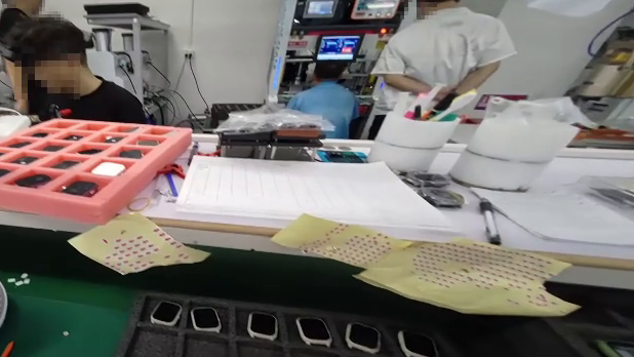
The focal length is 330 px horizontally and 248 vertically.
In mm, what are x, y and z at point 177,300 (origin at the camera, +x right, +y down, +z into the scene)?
(-194, 249, 457)

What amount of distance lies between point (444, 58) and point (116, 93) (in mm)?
1710

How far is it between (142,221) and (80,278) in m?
0.340

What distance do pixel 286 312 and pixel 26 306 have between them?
0.421m

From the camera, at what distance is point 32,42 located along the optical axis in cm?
71.2

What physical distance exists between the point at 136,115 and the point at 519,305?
113.4 cm

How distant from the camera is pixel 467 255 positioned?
43.4cm

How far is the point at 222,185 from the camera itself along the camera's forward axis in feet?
1.470

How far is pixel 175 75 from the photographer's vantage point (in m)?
3.032

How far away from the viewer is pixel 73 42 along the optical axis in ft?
2.696

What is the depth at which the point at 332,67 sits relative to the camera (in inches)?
97.90

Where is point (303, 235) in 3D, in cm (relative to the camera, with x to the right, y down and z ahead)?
(-1.4, 8.2, 38.1)

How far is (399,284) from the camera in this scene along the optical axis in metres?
0.454

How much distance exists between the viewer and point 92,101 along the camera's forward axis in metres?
0.997

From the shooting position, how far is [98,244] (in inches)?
13.95

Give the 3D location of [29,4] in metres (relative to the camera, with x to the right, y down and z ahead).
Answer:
(-1.349, -1.206, 1.316)

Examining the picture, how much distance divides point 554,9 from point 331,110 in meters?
2.288
